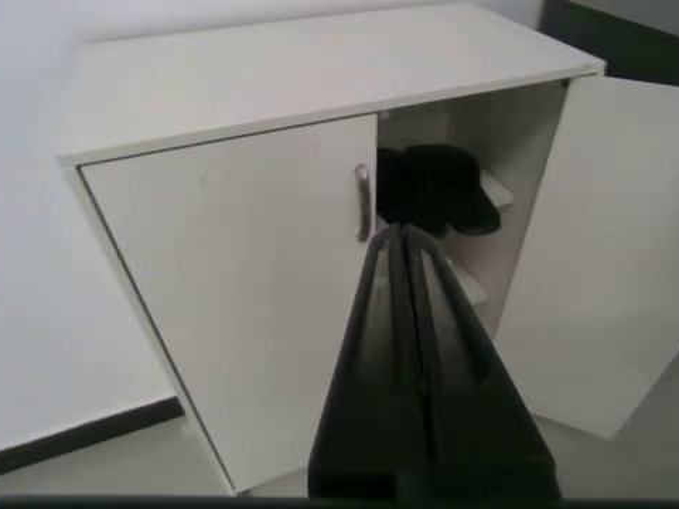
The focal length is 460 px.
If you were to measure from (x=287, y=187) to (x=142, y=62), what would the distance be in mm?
219

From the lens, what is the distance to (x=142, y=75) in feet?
1.508

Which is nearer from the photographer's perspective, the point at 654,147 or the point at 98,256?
the point at 654,147

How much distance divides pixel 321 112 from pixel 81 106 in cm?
20.2

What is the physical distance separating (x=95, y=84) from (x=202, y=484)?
0.784m

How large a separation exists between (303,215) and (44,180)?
1.350 feet

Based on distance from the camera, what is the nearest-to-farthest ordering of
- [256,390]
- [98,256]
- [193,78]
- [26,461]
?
[193,78] < [256,390] < [98,256] < [26,461]

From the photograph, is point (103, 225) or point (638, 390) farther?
point (638, 390)

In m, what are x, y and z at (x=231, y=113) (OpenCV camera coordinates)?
(-0.088, -0.115, 0.386)

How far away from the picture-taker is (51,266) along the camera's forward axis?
2.362ft

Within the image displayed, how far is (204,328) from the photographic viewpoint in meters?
0.492

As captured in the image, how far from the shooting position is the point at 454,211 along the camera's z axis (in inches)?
24.13

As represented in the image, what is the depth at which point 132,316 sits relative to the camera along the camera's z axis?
816 mm

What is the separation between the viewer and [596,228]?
569mm

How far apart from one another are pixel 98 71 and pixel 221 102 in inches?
6.47

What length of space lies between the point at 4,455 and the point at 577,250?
3.580ft

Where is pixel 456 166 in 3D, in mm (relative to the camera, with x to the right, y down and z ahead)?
(170, -128, 668)

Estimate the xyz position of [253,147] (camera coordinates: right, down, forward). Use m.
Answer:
(-0.070, -0.088, 0.388)

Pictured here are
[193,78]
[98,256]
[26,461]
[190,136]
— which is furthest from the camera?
[26,461]

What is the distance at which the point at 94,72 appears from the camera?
472 mm

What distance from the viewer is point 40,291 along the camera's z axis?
0.739 meters

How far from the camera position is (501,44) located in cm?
51.0
